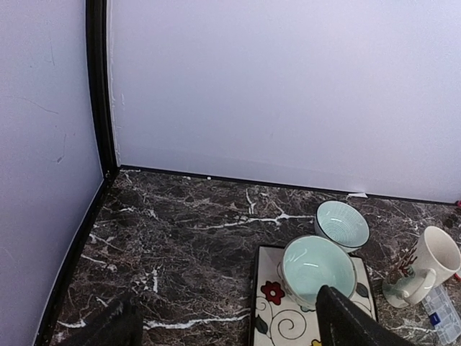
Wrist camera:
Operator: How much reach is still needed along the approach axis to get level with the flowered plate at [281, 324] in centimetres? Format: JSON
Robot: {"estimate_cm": 12.3}
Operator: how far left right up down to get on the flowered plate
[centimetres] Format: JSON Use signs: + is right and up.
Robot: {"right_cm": 7.6, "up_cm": -22.4}
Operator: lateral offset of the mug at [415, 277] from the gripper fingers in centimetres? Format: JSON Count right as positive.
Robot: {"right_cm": 29.2}
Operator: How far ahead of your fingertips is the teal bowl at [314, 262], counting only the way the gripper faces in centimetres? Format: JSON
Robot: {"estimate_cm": 20.0}
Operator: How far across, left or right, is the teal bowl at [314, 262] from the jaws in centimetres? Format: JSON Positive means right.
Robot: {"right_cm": 13.5}
